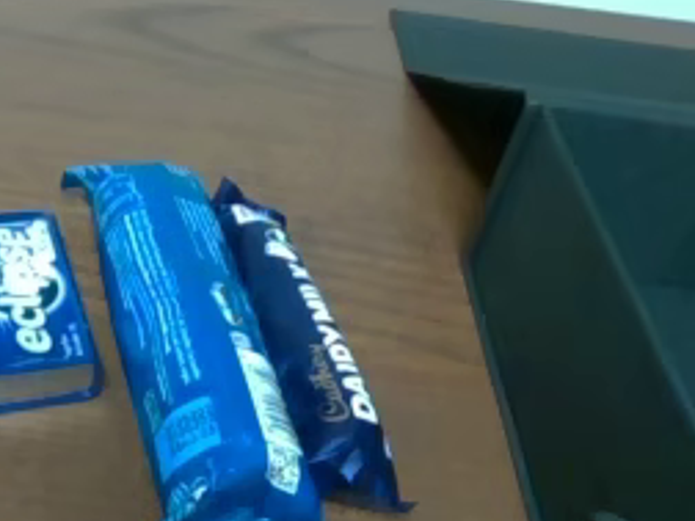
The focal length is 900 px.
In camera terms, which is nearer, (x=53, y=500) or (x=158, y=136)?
(x=53, y=500)

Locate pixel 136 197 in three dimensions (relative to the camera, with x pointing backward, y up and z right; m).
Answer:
(-0.320, 0.023, -0.077)

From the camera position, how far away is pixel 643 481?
253 mm

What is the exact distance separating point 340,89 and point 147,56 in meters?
0.106

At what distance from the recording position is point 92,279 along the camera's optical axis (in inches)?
13.23

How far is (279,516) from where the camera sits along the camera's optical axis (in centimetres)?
24.8

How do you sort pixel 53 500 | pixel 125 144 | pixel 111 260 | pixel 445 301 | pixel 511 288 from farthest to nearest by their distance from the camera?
pixel 125 144 → pixel 445 301 → pixel 511 288 → pixel 111 260 → pixel 53 500

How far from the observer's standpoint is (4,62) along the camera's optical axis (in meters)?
0.442

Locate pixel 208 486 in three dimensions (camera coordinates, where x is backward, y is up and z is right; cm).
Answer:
(-23.7, -6.0, -3.7)

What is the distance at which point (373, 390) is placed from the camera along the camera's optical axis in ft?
1.088

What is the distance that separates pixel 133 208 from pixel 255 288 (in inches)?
2.06

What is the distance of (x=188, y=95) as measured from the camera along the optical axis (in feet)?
1.494

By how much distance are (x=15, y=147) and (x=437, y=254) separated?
0.635 feet

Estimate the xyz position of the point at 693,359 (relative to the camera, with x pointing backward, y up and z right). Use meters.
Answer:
(-0.384, -0.038, 0.129)

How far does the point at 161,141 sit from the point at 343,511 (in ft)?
0.672

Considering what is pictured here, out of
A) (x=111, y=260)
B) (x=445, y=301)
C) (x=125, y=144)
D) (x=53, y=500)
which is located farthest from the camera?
(x=125, y=144)

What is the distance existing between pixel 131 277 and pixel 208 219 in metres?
0.044

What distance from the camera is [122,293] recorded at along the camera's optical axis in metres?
0.291

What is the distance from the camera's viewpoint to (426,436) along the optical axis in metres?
0.321

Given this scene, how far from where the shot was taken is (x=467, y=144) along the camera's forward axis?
47.8 cm

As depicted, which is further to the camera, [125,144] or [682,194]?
[125,144]

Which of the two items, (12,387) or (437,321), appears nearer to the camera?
(12,387)

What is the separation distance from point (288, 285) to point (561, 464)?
4.07 inches
